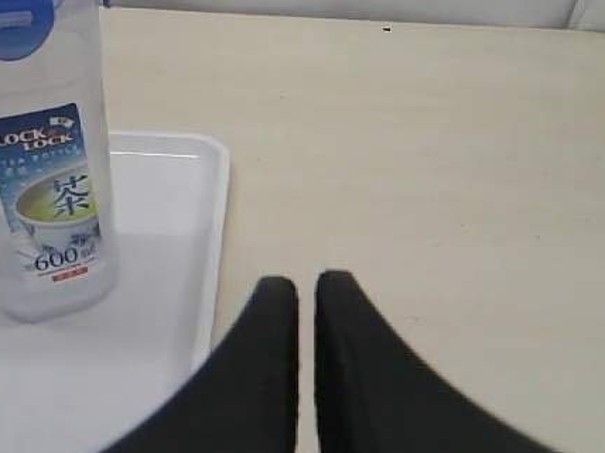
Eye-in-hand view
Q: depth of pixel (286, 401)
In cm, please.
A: About 8.0 cm
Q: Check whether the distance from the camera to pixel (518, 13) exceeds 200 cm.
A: No
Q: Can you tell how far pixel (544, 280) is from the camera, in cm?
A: About 41.6 cm
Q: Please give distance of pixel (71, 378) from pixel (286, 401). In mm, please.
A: About 282 mm
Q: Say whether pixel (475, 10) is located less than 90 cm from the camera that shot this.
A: Yes
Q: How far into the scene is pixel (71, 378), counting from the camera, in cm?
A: About 33.5 cm
